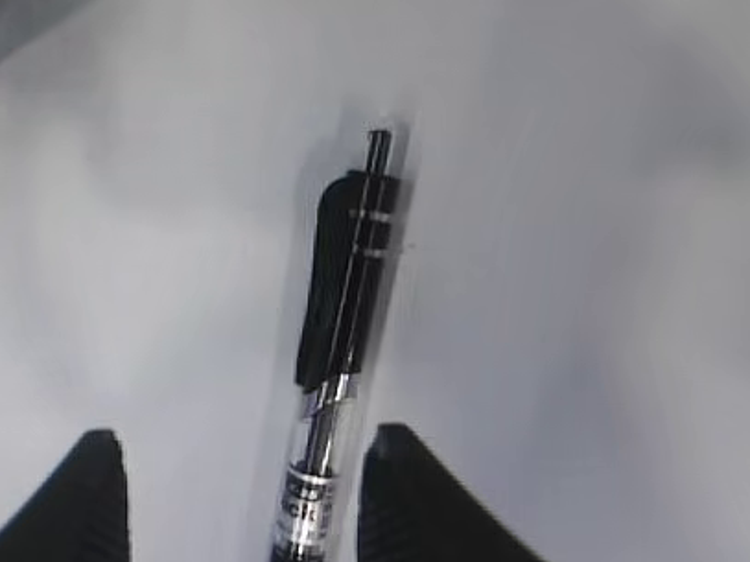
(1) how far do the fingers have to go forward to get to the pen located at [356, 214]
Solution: 3 inches
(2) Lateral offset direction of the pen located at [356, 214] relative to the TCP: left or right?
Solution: right
